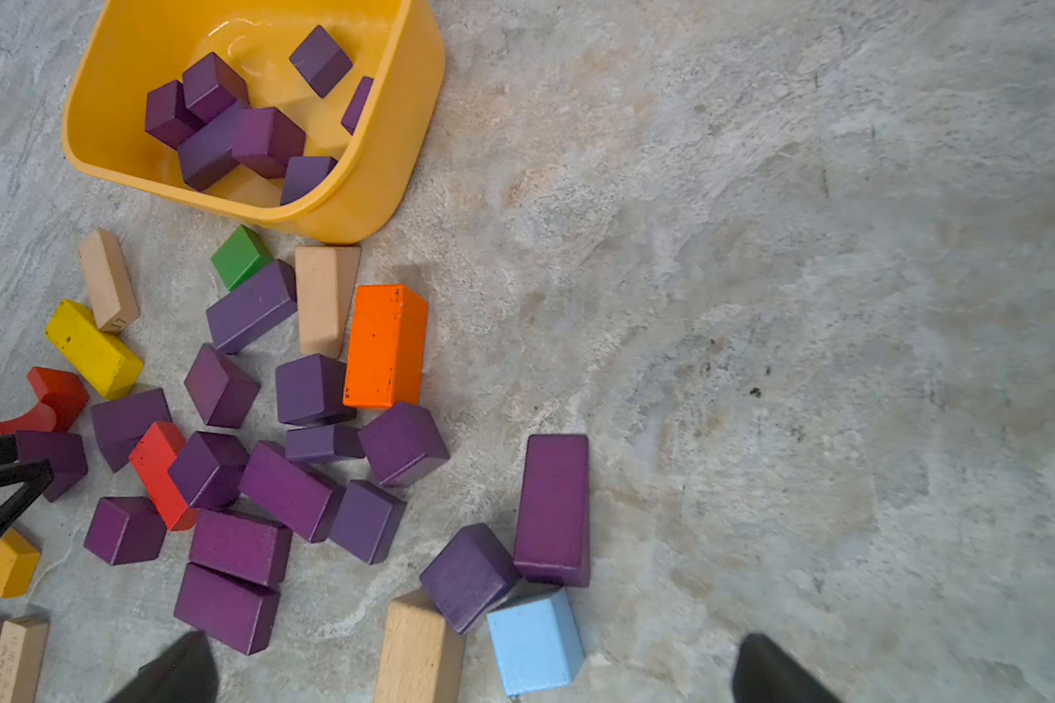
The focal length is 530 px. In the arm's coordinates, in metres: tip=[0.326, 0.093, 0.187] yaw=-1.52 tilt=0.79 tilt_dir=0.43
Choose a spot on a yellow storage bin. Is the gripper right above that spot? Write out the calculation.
Yellow storage bin: pixel (409, 93)
Going straight down, the gripper lands at: (615, 566)
Offset right in the picture: about -0.094 m
Offset up in the picture: about 0.235 m
Picture right, in the arm's axes = (cos(yaw), sin(yaw)) = (cos(-1.52), sin(-1.52)) = (0.051, -0.999)
Picture up, in the arm's axes = (-sin(yaw), cos(yaw)) = (0.999, 0.051)
Move = offset right * picture right + offset up * picture up = -0.094 * (0.051, -0.999) + 0.235 * (0.999, 0.051) = (0.230, 0.106) m
Goal = tip + move = (0.326, 0.093) + (0.230, 0.106) = (0.556, 0.199) m
Distance to move = sqrt(0.230^2 + 0.106^2) = 0.253 m
Lined up (within 0.02 m)? 0.253 >= 0.02, so no
